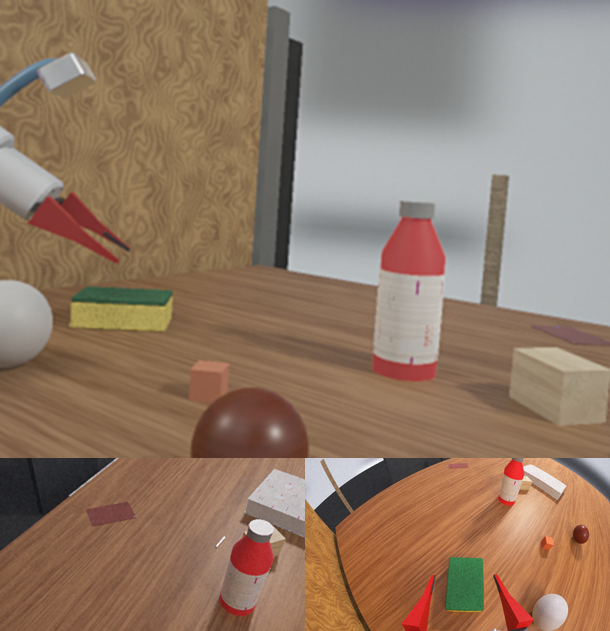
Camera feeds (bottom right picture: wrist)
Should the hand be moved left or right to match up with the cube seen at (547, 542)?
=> right
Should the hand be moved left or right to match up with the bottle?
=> right
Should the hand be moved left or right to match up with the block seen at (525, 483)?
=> right
